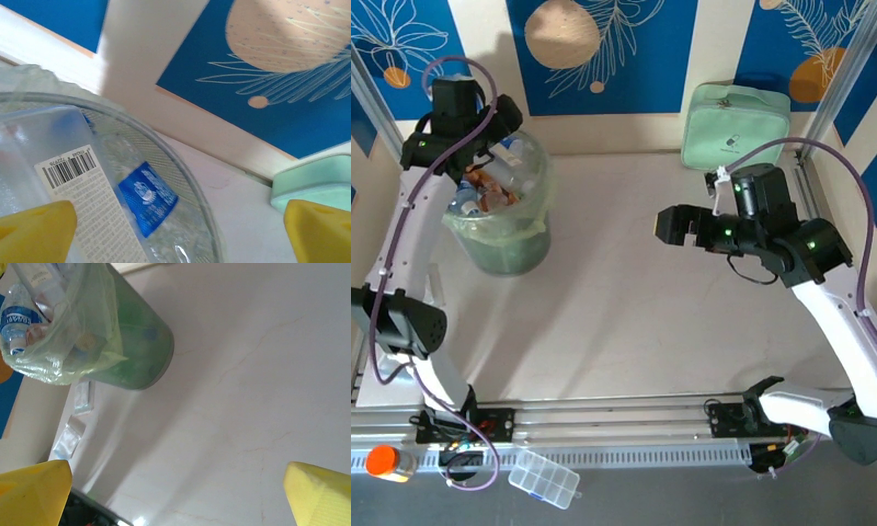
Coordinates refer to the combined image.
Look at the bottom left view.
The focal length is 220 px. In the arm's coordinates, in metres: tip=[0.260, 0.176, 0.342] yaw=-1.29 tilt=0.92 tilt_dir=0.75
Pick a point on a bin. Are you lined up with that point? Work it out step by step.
Bin: at (137, 345)
Where the gripper would land if lowered straight down: (276, 467)
Error right in the image ≈ -0.214 m
Error up in the image ≈ 0.236 m
Image right, in the arm's axes = (cos(yaw), sin(yaw)) = (cos(-1.29), sin(-1.29)) = (0.277, -0.961)
Image up, in the arm's axes = (-sin(yaw), cos(yaw)) = (0.961, 0.277)
Move = error right × image right + error up × image up = -0.214 × (0.277, -0.961) + 0.236 × (0.961, 0.277) = (0.168, 0.271) m
Goal = tip + move = (0.260, 0.176) + (0.168, 0.271) = (0.428, 0.447) m
Distance to move = √(0.168² + 0.271²) = 0.319 m
Lined up (within 0.02 m)? 0.319 ≥ 0.02, so no
